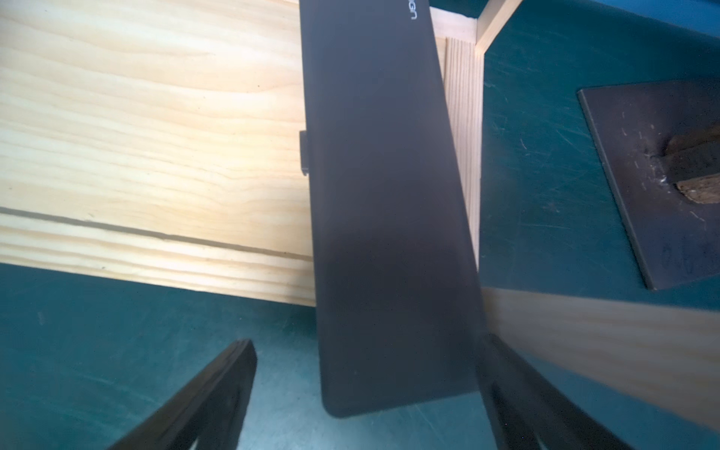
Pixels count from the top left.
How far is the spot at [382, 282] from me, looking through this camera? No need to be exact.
Depth: 0.11 meters.
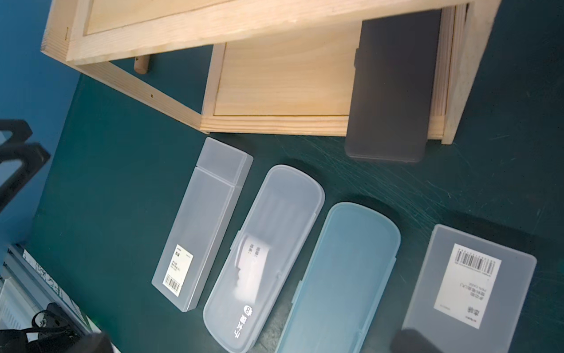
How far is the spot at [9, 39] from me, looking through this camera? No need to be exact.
Depth: 0.50 meters.
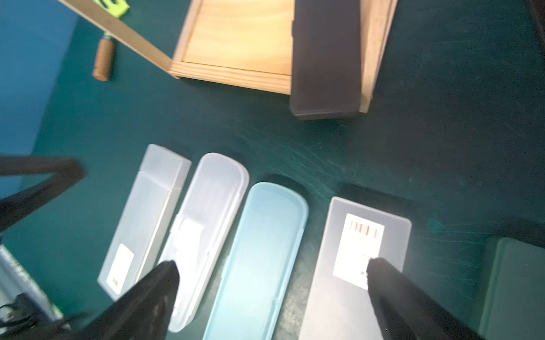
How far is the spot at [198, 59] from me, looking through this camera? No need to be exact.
Depth: 0.29 meters.
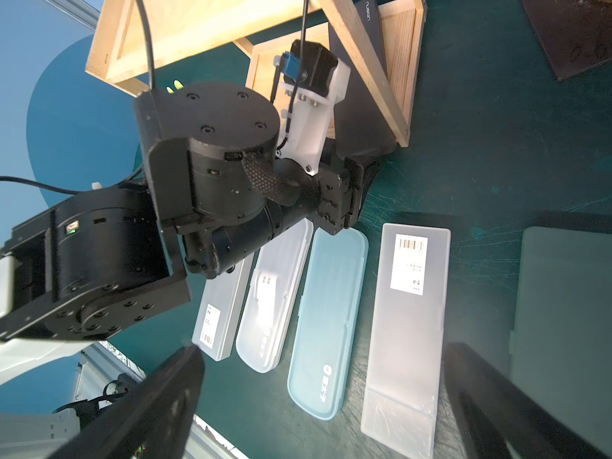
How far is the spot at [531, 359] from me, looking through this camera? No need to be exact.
Depth: 0.22 meters.
